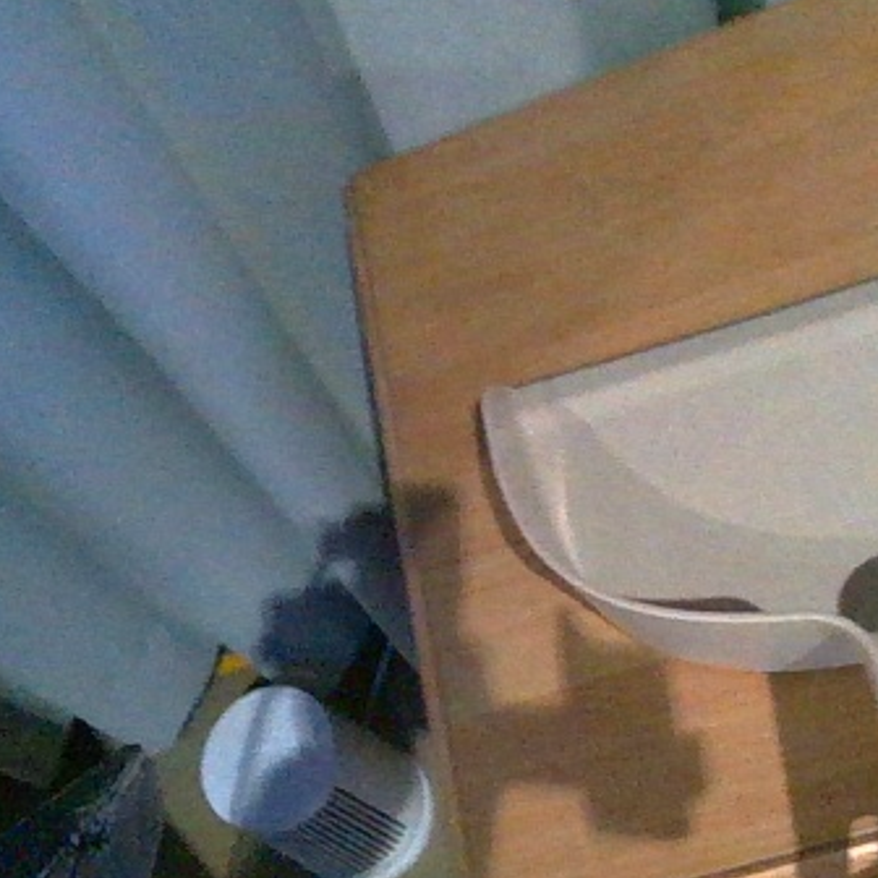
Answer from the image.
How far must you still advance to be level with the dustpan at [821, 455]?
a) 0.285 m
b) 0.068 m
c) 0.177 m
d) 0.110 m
a) 0.285 m
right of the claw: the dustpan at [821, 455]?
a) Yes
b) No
a) Yes
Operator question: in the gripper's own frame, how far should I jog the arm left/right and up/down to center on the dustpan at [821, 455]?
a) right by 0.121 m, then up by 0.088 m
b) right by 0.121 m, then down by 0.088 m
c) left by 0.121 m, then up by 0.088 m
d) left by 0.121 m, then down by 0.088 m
b) right by 0.121 m, then down by 0.088 m
